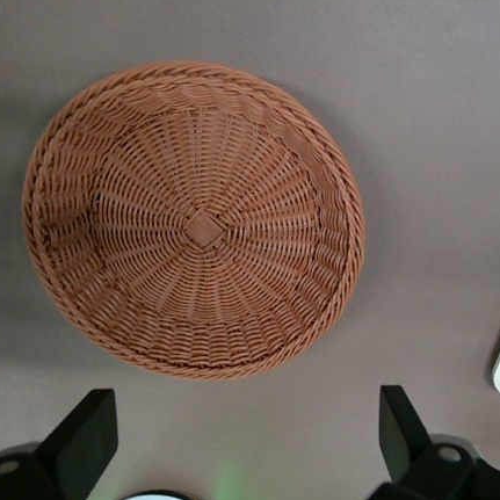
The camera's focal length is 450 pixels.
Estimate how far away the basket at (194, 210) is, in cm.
38.1
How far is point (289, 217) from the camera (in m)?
0.426
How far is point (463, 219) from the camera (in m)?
0.451
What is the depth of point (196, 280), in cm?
44.4
